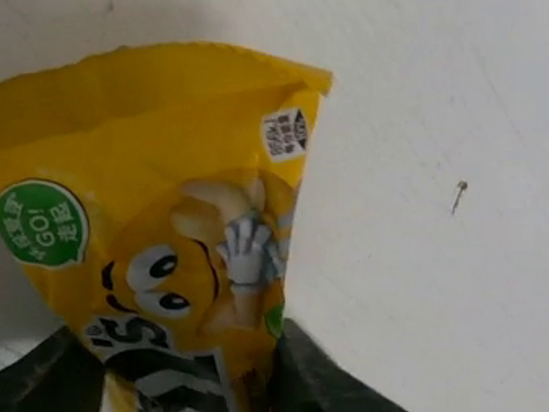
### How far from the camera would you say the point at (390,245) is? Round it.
7 in

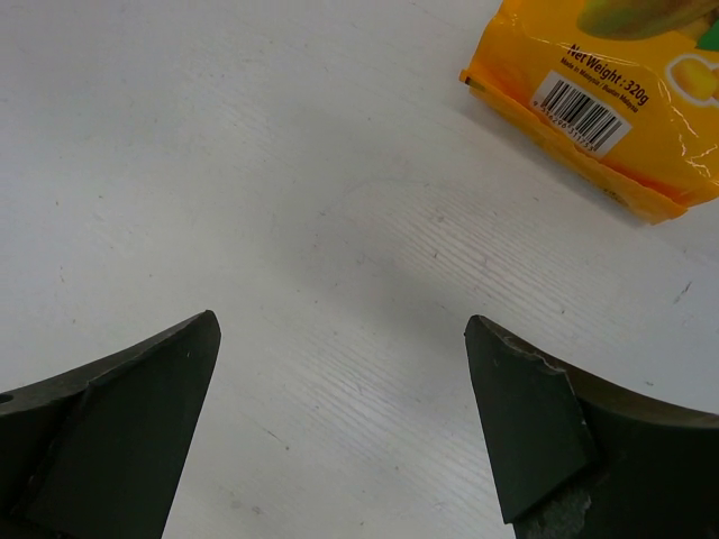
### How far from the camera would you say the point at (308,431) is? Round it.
11 in

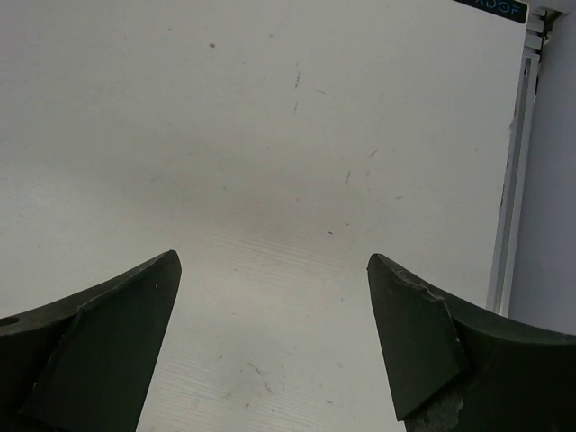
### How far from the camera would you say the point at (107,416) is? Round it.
4 in

